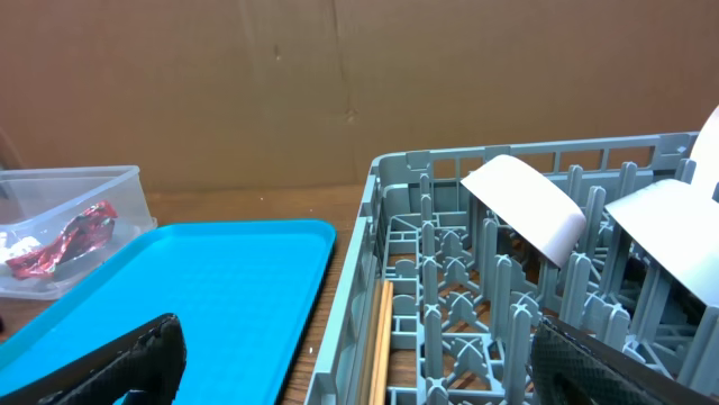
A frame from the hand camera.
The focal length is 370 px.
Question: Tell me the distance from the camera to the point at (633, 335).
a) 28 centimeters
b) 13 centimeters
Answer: a) 28 centimeters

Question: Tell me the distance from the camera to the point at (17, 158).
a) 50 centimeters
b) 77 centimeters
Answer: b) 77 centimeters

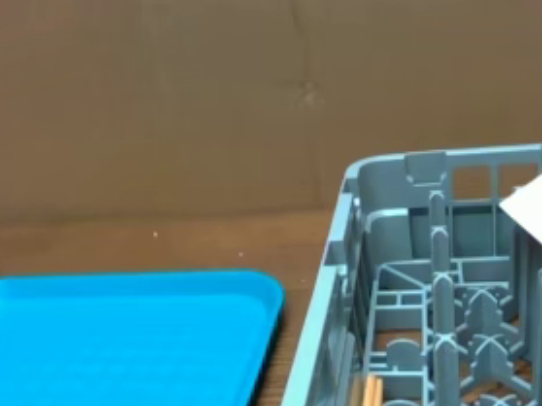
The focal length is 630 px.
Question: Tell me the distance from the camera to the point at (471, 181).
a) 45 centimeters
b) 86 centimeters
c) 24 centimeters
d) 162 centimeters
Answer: a) 45 centimeters

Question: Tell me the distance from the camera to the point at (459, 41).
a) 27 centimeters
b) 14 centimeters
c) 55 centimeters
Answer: c) 55 centimeters

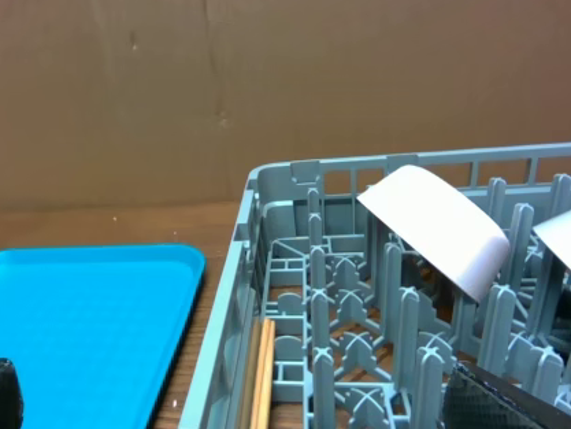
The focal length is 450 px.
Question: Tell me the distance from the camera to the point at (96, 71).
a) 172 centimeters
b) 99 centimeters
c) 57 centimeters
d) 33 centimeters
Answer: c) 57 centimeters

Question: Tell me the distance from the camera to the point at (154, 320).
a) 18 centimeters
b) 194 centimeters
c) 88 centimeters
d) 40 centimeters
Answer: d) 40 centimeters

